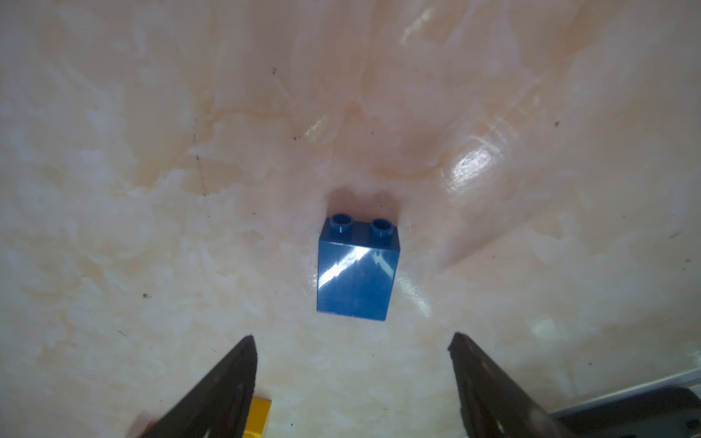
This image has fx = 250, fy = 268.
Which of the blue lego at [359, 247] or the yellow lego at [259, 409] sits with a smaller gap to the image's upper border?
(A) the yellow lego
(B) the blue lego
(B)
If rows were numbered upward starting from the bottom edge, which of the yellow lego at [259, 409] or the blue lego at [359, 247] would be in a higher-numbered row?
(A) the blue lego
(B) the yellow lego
(A)
